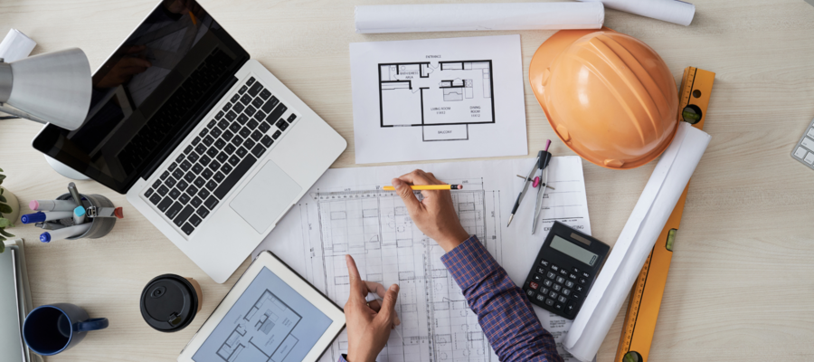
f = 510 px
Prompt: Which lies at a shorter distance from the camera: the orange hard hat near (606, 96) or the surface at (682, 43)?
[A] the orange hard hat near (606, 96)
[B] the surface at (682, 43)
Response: [A]

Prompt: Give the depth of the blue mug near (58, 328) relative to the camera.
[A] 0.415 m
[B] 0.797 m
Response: [B]

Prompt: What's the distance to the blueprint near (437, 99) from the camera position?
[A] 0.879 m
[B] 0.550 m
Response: [A]

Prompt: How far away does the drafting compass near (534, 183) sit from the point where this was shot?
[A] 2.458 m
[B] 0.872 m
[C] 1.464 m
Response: [B]

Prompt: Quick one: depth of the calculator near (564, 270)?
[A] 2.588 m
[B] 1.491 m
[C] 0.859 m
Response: [C]

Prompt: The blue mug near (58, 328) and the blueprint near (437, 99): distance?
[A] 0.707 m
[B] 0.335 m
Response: [A]

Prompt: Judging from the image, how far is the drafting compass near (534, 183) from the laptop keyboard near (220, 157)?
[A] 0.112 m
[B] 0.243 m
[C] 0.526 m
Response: [C]

